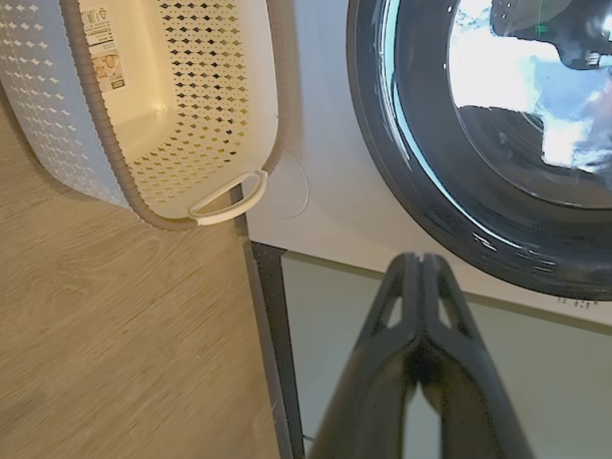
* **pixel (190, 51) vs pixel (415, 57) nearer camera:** pixel (415, 57)
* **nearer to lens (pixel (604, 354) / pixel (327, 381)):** pixel (604, 354)
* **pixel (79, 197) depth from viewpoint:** 57.7 centimeters
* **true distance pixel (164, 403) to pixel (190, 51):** 47.8 centimeters
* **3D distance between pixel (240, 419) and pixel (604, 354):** 63.4 centimeters
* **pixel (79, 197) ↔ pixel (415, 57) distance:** 38.2 centimeters
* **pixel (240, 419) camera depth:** 94.6 centimeters
